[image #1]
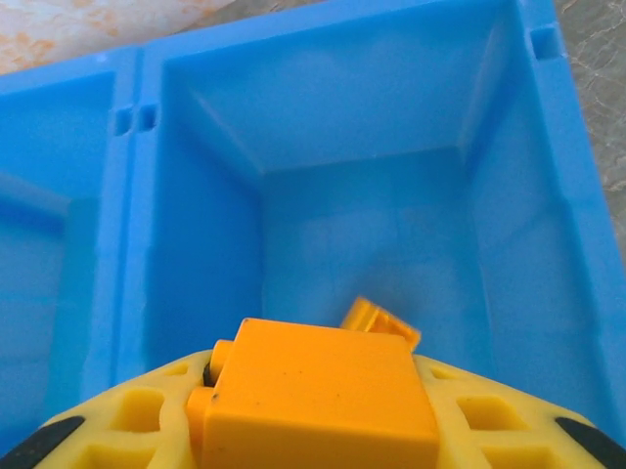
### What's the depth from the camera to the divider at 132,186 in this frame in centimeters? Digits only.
14.1

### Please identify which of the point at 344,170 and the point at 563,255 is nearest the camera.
point at 563,255

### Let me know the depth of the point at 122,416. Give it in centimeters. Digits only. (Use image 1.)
6.4

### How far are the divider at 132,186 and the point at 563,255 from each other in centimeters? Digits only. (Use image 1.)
14.7

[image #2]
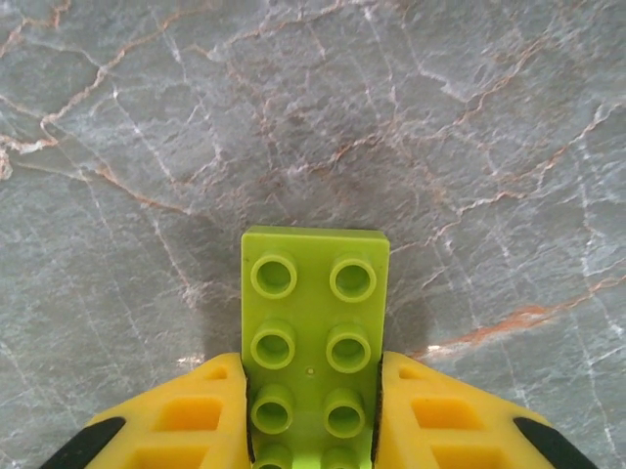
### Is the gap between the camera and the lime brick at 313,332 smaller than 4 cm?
No.

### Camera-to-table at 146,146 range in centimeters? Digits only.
8.7

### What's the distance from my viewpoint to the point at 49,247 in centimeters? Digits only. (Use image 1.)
26.2

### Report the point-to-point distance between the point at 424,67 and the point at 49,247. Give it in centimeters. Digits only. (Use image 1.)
26.5

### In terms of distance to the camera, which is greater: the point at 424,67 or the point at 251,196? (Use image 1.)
point at 251,196

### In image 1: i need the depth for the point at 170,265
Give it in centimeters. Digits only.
14.5

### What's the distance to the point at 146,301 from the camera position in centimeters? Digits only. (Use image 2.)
9.4

